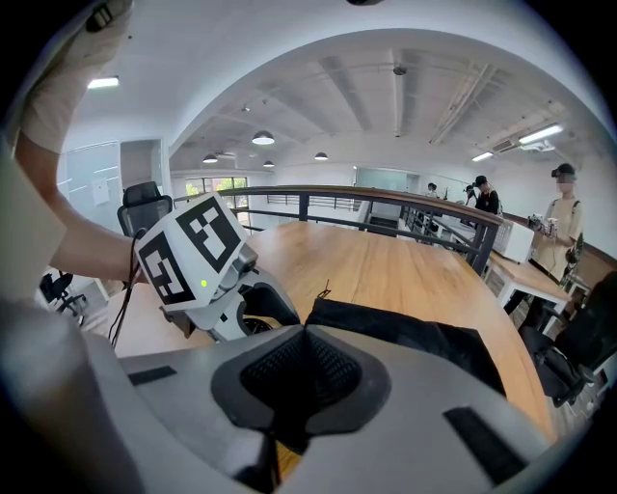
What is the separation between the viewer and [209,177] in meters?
4.920

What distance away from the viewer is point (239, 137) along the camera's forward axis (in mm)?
4365

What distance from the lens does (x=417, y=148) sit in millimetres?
3874

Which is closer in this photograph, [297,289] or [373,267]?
[297,289]

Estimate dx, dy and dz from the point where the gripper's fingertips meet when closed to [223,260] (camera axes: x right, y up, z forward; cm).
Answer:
(-6.3, 4.6, 0.3)

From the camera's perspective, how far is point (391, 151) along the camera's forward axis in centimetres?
442.8

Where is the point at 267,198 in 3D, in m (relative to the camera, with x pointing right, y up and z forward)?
(-2.052, 2.730, 6.975)

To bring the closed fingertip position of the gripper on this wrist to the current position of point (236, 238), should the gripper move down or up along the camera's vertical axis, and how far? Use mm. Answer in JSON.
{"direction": "up", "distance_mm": 66}

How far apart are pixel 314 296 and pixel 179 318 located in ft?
0.809

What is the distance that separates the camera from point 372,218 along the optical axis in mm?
6048

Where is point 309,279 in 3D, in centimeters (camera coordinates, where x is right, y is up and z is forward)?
(0.5, -6.9, 36.4)

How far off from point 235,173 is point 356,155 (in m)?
5.116

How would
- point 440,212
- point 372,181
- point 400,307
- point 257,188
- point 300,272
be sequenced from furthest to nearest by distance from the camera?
point 372,181 → point 257,188 → point 440,212 → point 300,272 → point 400,307

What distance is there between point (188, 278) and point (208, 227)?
43 millimetres

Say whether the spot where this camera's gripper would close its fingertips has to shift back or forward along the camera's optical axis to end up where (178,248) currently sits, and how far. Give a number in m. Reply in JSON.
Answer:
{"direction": "back", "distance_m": 0.031}

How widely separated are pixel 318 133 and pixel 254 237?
243.44 inches

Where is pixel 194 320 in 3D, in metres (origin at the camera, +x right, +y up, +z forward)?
(-0.094, -0.057, 0.095)

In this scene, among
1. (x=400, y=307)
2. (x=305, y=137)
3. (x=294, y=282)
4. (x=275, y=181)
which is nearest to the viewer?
(x=400, y=307)

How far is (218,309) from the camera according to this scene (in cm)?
11.5

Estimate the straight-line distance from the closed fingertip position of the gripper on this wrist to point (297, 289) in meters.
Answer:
0.221

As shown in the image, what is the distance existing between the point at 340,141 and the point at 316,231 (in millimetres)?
6134

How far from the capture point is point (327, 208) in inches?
268.97

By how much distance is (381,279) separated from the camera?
36.6 cm

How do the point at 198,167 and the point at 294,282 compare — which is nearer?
the point at 294,282

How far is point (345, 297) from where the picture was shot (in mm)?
304

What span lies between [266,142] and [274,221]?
4.178 metres

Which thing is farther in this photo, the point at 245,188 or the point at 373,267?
the point at 245,188
